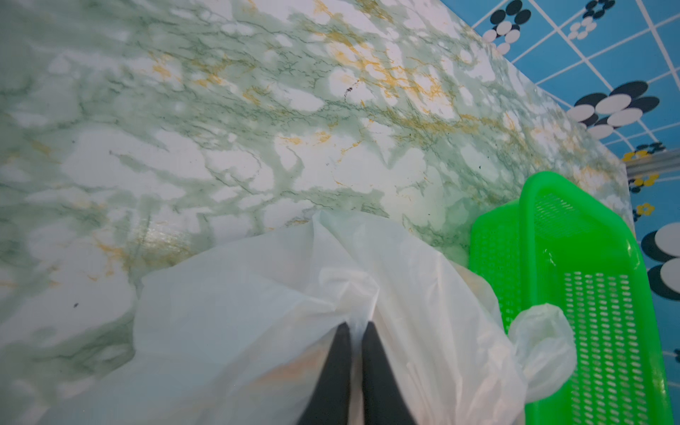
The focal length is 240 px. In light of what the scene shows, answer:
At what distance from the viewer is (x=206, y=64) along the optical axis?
8.61 inches

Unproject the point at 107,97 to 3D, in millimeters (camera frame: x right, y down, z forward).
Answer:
(-190, -71, 182)

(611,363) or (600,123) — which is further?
(600,123)

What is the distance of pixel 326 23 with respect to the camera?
0.287 meters

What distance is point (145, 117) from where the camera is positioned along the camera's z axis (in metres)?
0.191

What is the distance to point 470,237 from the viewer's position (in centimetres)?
32.7

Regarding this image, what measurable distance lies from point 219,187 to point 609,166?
844 mm

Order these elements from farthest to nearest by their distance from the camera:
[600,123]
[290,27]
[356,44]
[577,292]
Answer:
[600,123], [577,292], [356,44], [290,27]

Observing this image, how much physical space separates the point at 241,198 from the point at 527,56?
59.3 centimetres

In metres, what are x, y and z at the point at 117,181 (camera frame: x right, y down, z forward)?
(-0.176, -0.011, 0.176)

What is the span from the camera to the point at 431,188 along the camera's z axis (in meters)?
0.312

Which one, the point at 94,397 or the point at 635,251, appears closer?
the point at 94,397

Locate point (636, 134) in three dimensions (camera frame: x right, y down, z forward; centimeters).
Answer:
(68.9, -14.2, 57.9)

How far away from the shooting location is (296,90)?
0.253 meters

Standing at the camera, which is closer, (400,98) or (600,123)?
(400,98)

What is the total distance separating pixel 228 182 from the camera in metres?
0.208

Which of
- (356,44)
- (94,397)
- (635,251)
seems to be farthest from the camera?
(635,251)

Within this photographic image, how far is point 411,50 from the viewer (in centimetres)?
34.5

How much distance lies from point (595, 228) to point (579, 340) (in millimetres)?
152

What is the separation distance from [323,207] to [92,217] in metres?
0.170

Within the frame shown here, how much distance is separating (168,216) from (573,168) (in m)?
0.682

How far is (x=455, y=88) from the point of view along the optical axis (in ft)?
1.224

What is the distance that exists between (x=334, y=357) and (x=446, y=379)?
0.192 ft
